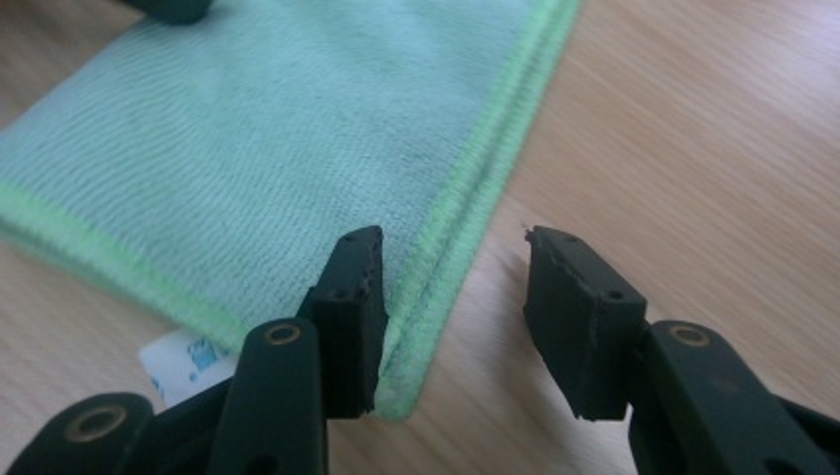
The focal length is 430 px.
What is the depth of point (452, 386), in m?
0.107
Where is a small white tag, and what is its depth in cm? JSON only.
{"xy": [185, 361], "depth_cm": 9.7}
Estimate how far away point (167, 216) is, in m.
0.101
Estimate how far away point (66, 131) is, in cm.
10.8
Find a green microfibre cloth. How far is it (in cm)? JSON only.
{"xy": [290, 123], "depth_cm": 11.4}
